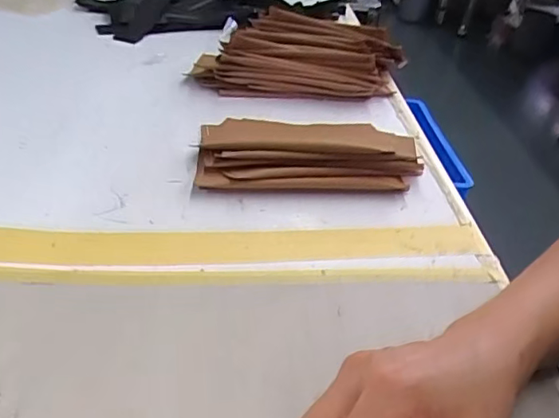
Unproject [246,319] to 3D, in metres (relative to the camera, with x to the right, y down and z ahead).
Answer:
(-0.021, 0.073, 0.354)

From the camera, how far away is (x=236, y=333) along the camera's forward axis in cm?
34.7

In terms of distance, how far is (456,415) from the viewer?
0.767 feet

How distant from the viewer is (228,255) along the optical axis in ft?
1.359

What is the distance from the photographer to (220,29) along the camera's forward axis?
0.870 metres

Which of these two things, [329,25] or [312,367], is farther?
[329,25]

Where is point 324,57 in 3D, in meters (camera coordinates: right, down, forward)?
(0.056, -0.183, 0.662)

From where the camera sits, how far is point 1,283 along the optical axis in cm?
36.5

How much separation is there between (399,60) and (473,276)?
44.8 cm

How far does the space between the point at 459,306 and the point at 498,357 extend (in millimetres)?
120

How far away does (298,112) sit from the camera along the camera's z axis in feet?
2.162

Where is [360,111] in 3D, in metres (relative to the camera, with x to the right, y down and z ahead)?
(0.100, -0.118, 0.662)

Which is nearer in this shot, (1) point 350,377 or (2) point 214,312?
(1) point 350,377

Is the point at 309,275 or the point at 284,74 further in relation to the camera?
the point at 284,74

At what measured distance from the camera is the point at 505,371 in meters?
0.260

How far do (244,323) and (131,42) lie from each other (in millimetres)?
573

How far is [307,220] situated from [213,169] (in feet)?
0.328

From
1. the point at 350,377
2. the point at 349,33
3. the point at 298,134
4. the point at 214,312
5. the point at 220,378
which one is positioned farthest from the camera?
the point at 349,33

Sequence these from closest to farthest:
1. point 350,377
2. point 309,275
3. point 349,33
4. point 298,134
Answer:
1. point 350,377
2. point 309,275
3. point 298,134
4. point 349,33

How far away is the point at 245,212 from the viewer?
46.5cm

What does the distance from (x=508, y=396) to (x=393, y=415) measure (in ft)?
0.225

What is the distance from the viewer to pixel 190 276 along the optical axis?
15.38 inches

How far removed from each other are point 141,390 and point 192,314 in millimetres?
63
